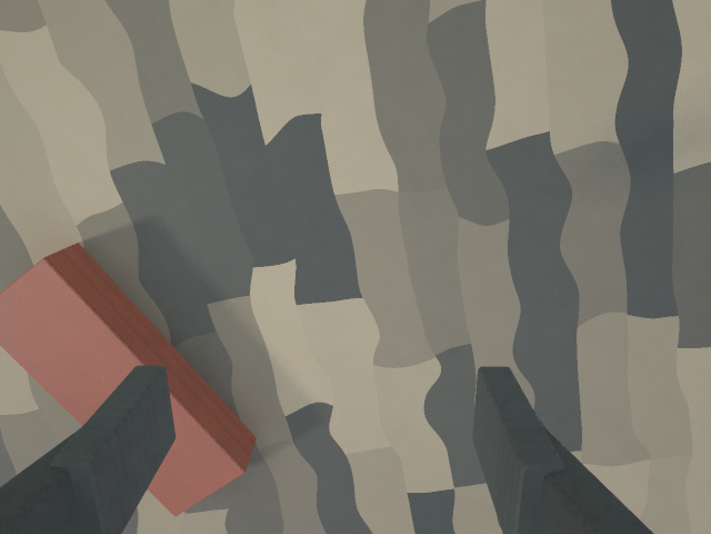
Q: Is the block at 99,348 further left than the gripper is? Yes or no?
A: yes
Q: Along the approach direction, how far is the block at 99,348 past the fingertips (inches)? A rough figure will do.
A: The block at 99,348: 3 inches.
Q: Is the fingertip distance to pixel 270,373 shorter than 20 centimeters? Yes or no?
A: yes
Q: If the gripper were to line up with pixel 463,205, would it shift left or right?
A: It's right for pixel 463,205.
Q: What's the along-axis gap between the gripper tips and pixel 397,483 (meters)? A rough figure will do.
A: It's 0.09 meters.
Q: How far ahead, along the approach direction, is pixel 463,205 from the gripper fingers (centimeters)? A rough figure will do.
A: 10 centimeters from the fingertips.
